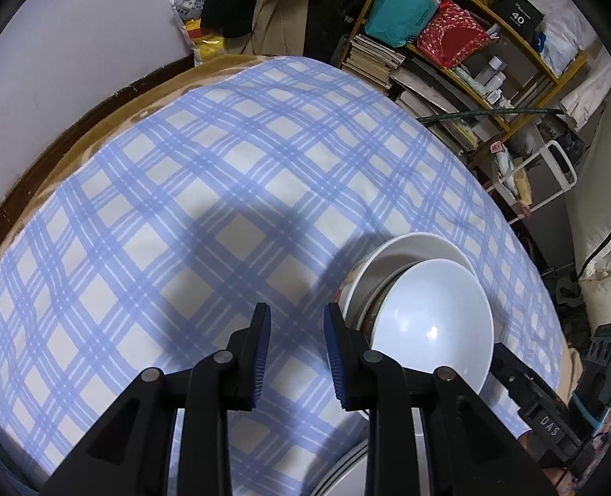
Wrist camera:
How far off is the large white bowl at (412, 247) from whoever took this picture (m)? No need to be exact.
0.17 m
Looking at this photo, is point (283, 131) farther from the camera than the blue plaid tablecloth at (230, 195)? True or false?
true
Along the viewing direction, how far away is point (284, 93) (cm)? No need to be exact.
26 cm
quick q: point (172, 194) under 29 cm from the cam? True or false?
true
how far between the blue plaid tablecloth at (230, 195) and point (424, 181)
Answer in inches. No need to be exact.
9 in
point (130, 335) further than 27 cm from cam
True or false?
false
